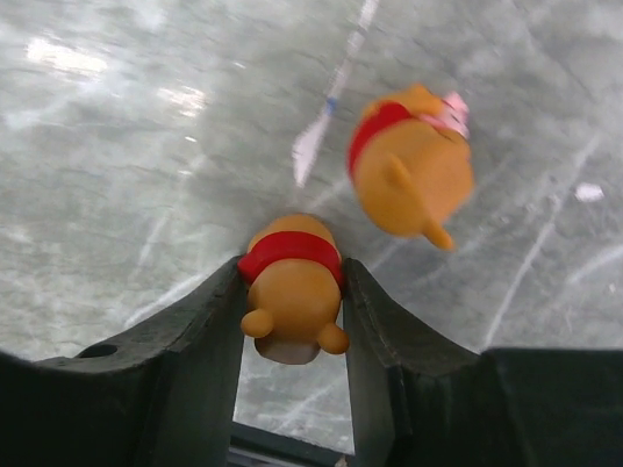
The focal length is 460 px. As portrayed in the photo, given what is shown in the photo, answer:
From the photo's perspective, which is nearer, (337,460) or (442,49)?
(442,49)

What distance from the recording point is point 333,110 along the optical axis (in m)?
0.13

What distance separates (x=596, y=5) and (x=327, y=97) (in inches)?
2.94

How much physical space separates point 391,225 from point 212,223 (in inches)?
2.66

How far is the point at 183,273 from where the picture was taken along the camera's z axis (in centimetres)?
15.5

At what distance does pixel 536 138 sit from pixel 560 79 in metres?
0.02

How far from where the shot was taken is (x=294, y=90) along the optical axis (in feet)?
0.42

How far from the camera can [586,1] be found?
0.12m

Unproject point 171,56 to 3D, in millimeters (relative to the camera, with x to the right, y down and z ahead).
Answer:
(-39, -49, 124)

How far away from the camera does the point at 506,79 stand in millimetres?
125

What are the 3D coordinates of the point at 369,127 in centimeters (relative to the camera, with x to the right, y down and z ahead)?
(1.4, -2.6, 11.1)

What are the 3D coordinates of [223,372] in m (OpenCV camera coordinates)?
(-0.021, 0.032, 0.108)

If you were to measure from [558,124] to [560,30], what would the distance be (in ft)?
0.09

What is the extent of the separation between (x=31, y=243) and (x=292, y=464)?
144 mm

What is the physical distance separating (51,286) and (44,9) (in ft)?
0.29

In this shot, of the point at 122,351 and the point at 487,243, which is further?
the point at 487,243

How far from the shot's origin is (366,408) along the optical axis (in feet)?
0.28

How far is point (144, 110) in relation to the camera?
0.13m

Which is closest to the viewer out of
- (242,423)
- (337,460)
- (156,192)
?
(156,192)

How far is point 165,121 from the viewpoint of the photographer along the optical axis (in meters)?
0.13

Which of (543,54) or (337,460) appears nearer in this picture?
(543,54)

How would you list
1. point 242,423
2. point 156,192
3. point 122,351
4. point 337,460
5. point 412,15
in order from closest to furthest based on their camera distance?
point 122,351
point 412,15
point 156,192
point 242,423
point 337,460

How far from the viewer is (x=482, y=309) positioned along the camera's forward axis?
0.524 ft
